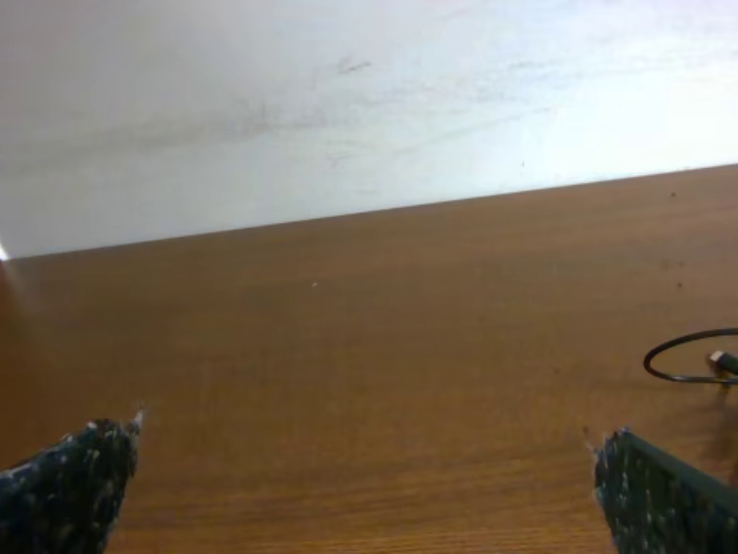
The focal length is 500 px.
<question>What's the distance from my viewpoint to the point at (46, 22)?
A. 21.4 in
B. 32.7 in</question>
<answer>A.</answer>
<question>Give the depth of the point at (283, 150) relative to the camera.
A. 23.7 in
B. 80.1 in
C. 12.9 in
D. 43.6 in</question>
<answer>A.</answer>
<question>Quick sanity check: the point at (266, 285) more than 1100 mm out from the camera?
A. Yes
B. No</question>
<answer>B.</answer>
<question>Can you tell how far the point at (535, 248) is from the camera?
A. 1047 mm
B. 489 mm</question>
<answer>B.</answer>
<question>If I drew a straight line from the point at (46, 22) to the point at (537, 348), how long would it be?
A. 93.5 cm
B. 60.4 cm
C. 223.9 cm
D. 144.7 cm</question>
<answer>B.</answer>
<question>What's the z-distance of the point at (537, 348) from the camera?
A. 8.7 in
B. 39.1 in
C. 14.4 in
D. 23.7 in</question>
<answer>C.</answer>
